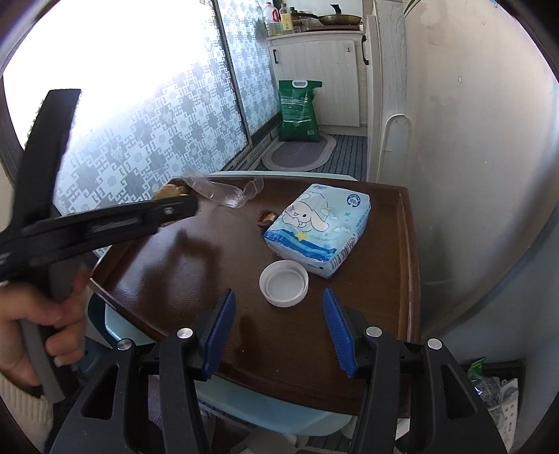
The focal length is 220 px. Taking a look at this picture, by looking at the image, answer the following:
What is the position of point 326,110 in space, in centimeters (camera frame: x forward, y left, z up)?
(119.3, -30.6, 80.7)

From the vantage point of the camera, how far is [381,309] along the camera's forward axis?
11.5 centimetres

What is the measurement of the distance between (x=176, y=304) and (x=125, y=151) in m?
0.548

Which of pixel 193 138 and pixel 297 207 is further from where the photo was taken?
pixel 193 138

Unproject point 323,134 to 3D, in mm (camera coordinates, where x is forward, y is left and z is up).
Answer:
(1307, -297, 677)

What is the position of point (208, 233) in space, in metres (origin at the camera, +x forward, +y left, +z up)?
(0.188, 0.064, 0.002)

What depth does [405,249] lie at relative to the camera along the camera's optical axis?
128mm

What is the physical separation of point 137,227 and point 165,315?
73mm

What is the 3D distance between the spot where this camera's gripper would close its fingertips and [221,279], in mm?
49

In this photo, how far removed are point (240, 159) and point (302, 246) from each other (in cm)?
96.3

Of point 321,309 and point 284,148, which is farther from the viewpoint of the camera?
point 284,148

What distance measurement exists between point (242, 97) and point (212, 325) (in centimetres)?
117.1

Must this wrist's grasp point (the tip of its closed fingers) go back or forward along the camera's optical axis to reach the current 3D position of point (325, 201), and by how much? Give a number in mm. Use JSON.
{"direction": "forward", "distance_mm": 35}

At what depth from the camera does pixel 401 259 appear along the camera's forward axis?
133mm

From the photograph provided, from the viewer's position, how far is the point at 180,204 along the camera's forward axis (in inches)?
5.91

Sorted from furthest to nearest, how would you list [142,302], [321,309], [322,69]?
1. [322,69]
2. [142,302]
3. [321,309]

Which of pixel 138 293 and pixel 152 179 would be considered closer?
pixel 138 293

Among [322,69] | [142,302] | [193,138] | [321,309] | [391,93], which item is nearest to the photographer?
[321,309]

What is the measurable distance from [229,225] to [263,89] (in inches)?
51.54

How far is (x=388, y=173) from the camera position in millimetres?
489

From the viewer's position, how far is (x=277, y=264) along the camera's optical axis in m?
0.142

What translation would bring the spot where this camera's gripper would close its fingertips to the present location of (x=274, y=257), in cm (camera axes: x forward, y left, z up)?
(2.8, 0.5, 2.0)

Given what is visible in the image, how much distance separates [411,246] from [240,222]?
0.141 metres

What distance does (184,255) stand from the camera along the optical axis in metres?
0.174

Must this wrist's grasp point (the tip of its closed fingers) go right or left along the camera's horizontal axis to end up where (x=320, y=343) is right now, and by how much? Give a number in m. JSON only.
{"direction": "right", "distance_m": 0.023}

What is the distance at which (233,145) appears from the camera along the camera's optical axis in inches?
37.19

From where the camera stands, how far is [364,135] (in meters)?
1.224
